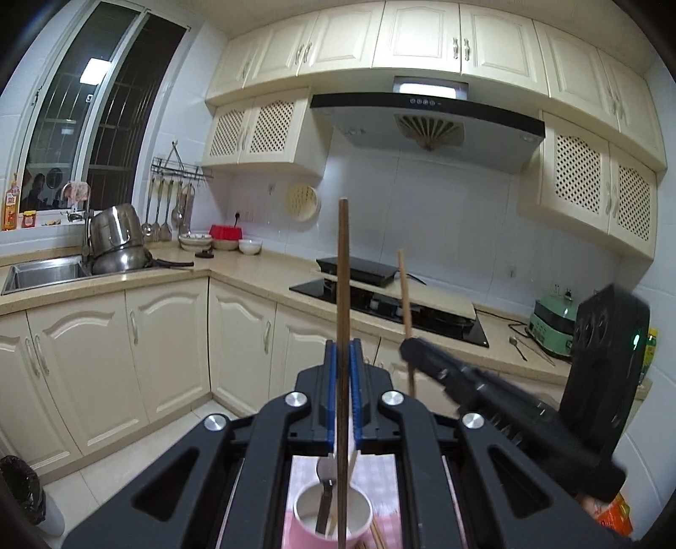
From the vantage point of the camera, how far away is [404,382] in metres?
0.796

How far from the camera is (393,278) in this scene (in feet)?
3.909

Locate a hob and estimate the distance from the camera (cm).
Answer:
[389,300], 96.6 cm

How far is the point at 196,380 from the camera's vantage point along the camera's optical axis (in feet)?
3.717

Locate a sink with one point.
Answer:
(42, 270)

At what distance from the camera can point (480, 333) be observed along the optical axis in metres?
0.850

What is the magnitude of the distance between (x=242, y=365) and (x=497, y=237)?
1.372 metres

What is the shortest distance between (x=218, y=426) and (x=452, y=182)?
136.4 cm

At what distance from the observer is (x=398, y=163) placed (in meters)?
1.250

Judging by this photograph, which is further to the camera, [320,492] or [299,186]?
[299,186]

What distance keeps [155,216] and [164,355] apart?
0.835m

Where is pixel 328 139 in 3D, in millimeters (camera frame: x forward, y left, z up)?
(1338, 71, 821)

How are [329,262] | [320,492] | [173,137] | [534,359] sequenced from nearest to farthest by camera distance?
1. [320,492]
2. [534,359]
3. [329,262]
4. [173,137]

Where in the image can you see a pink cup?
[307,524]

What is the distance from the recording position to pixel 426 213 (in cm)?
123.7

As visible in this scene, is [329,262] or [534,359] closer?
[534,359]

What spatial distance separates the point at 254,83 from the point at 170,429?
6.048ft

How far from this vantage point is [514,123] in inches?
23.29

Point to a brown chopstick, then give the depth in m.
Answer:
(343, 270), 0.148 m

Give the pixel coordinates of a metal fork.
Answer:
(325, 494)

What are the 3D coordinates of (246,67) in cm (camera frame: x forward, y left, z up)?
(104.5, 54.4, 124.4)

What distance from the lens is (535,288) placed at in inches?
41.53
